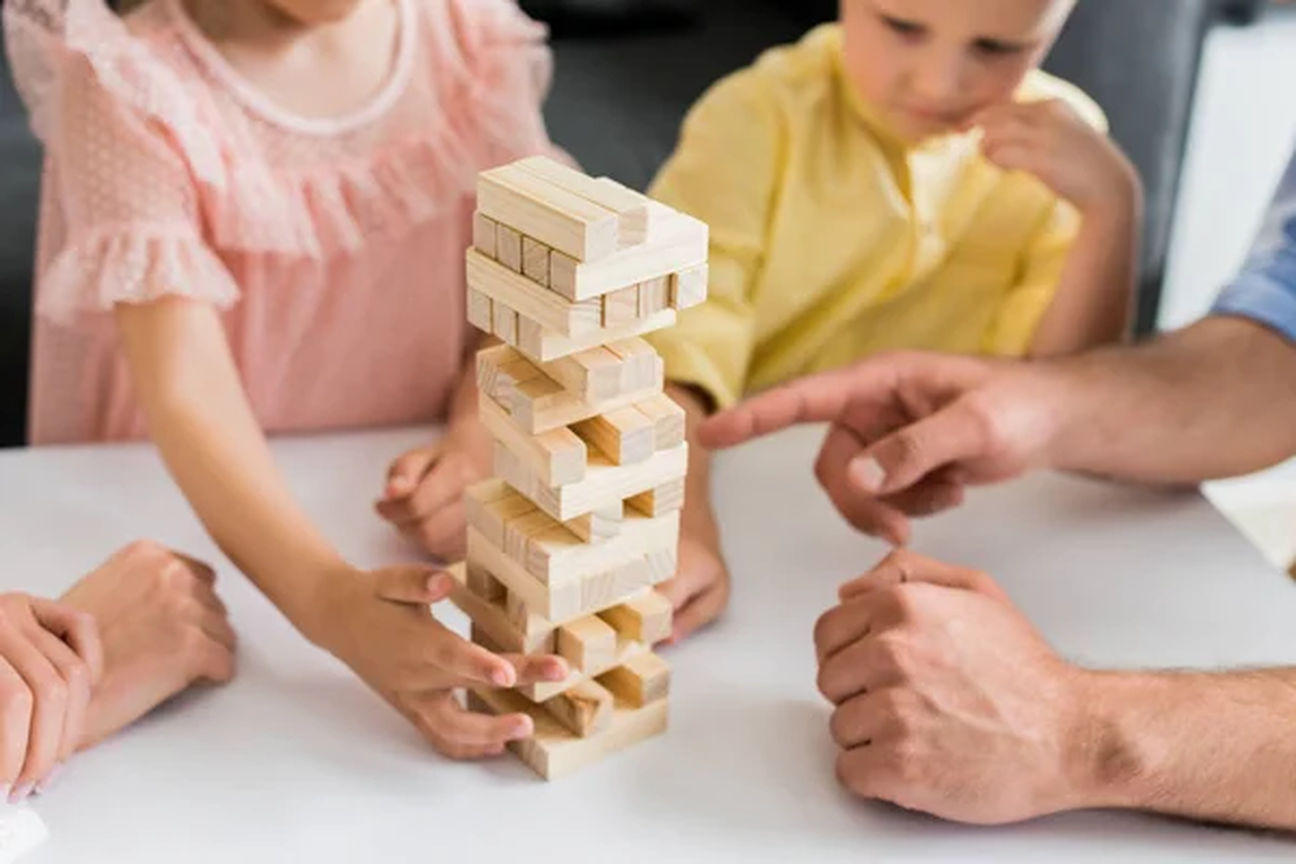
[INFO] the wooden block tower max extent (cm): 24
[INFO] the wooden block tower grasp width (cm): 8
[INFO] est. distance the wooden block tower at (579,452) to the yellow shirt at (849,232) (cm): 40
